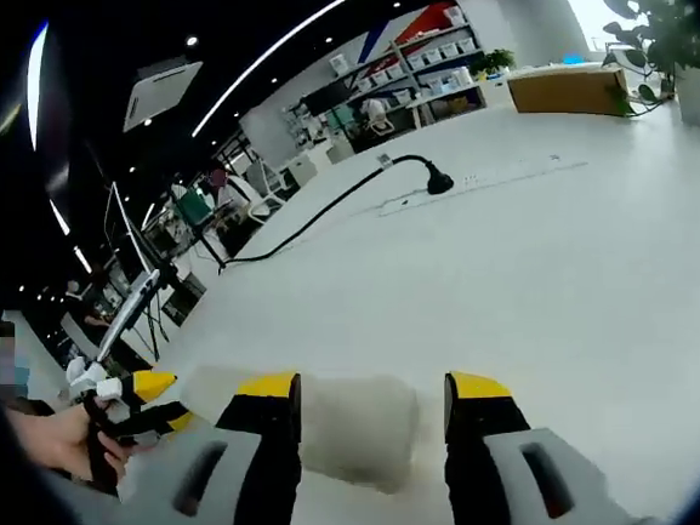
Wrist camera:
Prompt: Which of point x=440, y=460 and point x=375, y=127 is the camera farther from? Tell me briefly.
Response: Looking at point x=440, y=460 and point x=375, y=127, the one further back is point x=375, y=127.

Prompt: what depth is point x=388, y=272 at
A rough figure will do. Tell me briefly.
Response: From where the picture was taken, point x=388, y=272 is about 25 centimeters away.

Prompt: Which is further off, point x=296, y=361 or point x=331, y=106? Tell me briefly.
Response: Of point x=296, y=361 and point x=331, y=106, the more distant from the viewpoint is point x=331, y=106.

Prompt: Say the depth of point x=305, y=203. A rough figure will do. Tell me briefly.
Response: Relative to the camera, point x=305, y=203 sits at a depth of 67 centimeters.

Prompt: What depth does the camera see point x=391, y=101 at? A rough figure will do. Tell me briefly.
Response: Point x=391, y=101 sits 441 centimeters from the camera.

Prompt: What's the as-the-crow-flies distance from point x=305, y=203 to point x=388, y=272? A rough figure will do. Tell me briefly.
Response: The real-world distance between point x=305, y=203 and point x=388, y=272 is approximately 48 centimeters.

